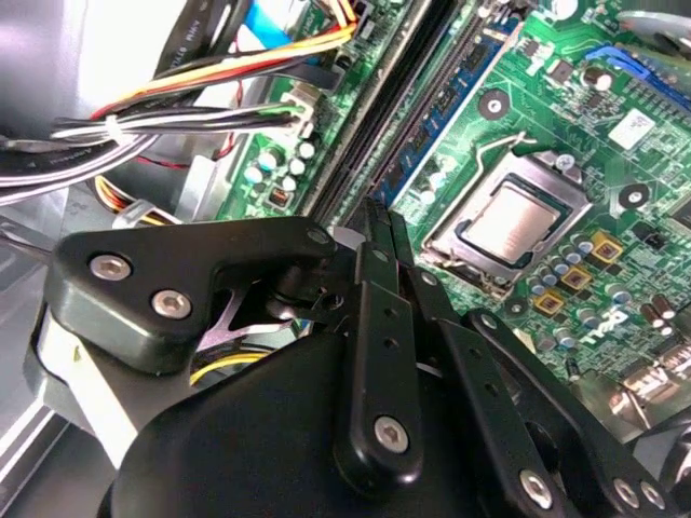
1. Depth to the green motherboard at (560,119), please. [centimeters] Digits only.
16.9
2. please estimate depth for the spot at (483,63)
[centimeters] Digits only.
16.0
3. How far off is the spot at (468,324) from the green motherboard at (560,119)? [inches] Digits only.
4.0
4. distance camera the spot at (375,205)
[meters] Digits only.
0.169
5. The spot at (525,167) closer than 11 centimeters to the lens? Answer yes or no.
no
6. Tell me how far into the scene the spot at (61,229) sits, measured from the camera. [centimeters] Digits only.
17.3
